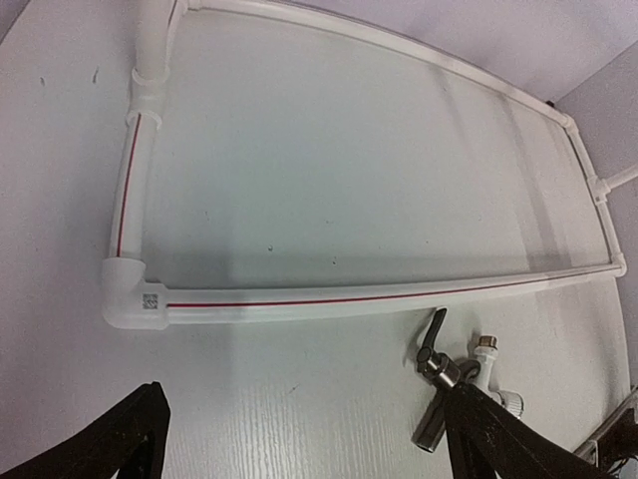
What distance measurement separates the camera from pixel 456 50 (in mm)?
578

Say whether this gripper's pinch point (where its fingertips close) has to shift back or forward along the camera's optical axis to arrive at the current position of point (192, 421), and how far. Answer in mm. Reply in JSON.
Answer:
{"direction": "forward", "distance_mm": 124}

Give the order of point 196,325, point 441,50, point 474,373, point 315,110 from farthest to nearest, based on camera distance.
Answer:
point 441,50
point 315,110
point 474,373
point 196,325

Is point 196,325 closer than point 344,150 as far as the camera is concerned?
Yes

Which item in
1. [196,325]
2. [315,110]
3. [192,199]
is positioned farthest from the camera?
[315,110]

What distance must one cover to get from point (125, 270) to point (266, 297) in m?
0.11

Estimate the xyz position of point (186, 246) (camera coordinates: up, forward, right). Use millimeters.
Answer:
(-11, 263, -100)

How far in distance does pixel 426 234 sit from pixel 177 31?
0.38m

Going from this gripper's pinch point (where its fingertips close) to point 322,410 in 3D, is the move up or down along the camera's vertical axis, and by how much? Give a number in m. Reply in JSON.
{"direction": "down", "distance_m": 0.094}

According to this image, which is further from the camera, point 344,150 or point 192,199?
point 344,150

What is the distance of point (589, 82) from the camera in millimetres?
613

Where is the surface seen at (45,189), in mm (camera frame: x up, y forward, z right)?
(38, 231, -230)

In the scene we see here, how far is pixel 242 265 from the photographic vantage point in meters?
0.28

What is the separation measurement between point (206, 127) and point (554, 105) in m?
0.92

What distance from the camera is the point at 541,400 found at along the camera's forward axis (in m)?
0.34

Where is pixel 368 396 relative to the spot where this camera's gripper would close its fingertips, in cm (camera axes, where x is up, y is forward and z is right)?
(-9.1, 17.8, 5.0)

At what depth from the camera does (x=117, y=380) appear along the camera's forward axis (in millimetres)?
208

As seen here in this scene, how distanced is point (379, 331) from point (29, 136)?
0.38 meters

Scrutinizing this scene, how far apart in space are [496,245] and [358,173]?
0.21m

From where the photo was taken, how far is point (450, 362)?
0.932ft

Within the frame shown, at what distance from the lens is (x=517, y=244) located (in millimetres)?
417

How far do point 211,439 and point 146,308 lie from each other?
4.36 inches

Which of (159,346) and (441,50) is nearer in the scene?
(159,346)

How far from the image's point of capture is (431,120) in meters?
0.43

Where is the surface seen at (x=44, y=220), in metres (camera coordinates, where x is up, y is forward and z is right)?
(0.011, 0.224, -0.222)

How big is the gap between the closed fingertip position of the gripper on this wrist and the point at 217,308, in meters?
0.16

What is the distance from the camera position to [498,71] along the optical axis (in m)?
0.63
